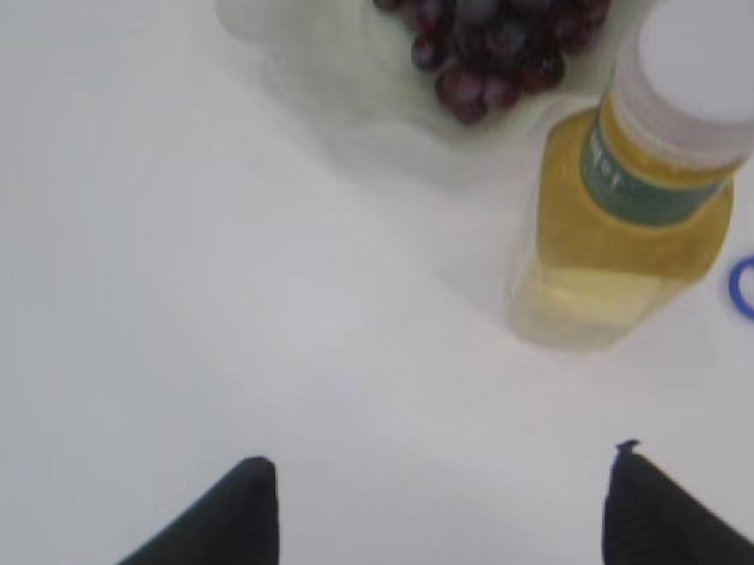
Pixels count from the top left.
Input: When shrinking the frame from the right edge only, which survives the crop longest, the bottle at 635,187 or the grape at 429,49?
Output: The grape.
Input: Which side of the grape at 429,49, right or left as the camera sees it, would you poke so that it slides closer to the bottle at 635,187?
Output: Left.
